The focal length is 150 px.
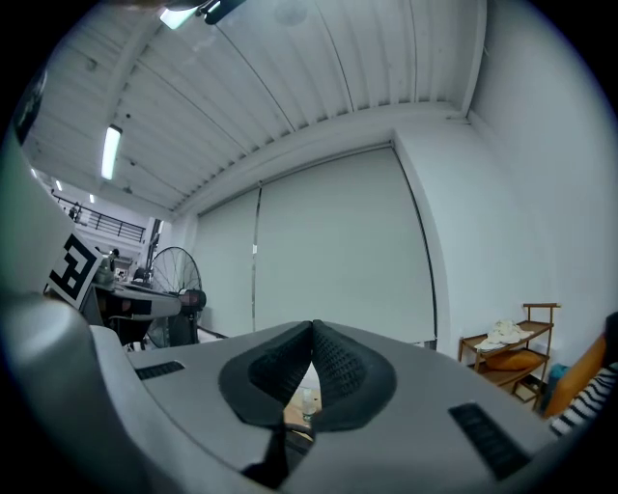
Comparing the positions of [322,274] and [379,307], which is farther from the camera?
[322,274]

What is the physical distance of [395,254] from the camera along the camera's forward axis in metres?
1.34

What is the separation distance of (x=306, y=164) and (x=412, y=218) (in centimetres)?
165.3

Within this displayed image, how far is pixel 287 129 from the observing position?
184.7cm

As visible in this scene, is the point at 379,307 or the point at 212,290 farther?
the point at 212,290

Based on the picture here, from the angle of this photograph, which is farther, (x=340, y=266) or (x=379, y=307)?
(x=340, y=266)

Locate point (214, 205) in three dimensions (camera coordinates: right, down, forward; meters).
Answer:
(-2.092, -0.929, 2.854)

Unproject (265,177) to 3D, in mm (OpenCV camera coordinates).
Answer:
(-757, -1199, 2314)

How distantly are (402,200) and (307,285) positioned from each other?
1.43 m

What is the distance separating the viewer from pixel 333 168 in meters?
1.88

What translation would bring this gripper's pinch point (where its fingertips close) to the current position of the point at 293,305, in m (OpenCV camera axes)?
(-0.179, 0.621, 1.501)

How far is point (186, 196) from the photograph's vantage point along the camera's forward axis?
2920 millimetres

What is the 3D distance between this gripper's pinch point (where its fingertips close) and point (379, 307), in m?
1.46

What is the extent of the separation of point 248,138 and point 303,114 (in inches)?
36.63

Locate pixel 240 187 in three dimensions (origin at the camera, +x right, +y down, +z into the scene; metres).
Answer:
(-1.284, -1.115, 2.497)

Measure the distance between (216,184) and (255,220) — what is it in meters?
1.23

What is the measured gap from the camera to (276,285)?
1.75m

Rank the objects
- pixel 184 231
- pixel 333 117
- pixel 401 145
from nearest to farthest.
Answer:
1. pixel 401 145
2. pixel 333 117
3. pixel 184 231

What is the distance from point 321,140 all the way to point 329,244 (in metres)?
1.45

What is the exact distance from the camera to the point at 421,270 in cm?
120.5

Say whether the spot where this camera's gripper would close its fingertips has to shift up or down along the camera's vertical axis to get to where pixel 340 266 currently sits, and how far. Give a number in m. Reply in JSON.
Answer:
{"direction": "down", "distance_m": 0.159}

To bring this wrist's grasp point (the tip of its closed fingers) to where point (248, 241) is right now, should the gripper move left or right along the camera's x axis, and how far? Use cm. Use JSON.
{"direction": "left", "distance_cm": 91.3}

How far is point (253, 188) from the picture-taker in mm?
2416

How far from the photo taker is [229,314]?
1.95 metres

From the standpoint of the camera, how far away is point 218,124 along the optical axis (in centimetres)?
156.2

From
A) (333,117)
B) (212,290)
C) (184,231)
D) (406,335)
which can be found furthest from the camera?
(184,231)

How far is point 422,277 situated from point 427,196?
30.78 inches
